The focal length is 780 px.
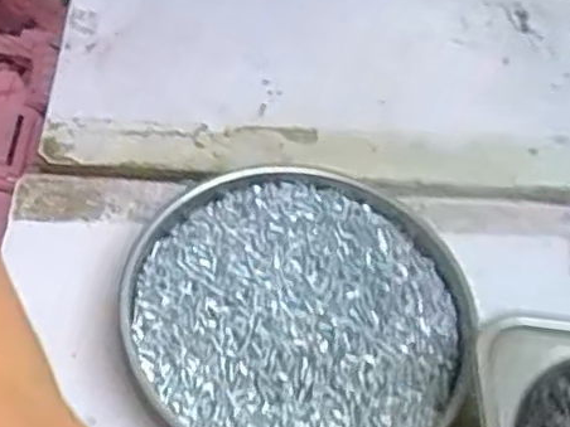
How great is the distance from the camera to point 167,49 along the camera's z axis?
408mm

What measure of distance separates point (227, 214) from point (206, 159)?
40 mm

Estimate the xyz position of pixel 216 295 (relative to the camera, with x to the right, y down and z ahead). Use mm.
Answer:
(-28, 33, 316)

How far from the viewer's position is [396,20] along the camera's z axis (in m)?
0.45

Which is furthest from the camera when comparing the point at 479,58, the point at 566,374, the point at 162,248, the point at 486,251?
the point at 479,58

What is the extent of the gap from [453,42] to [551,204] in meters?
0.11

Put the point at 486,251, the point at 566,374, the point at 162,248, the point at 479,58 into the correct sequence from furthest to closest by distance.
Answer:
the point at 479,58, the point at 486,251, the point at 162,248, the point at 566,374

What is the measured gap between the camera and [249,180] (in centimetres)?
34.7

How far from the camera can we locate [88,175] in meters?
0.36

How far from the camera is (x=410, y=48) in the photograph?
1.438 ft

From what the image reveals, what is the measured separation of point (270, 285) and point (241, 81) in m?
0.12

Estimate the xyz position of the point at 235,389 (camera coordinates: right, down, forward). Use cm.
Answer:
(-2.0, 6.8, 30.2)

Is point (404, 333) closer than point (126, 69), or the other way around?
point (404, 333)

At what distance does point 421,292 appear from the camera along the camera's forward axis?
0.33m

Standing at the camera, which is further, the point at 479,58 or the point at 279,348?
the point at 479,58

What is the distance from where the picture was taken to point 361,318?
32.7 cm

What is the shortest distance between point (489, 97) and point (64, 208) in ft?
0.74

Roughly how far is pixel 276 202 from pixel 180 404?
100mm

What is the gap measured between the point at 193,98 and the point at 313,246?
0.10m

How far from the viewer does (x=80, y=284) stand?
362 millimetres

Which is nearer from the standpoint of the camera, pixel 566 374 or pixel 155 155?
pixel 566 374

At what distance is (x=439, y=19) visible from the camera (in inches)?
17.74

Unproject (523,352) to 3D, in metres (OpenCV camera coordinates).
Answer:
(0.084, 0.049, 0.290)
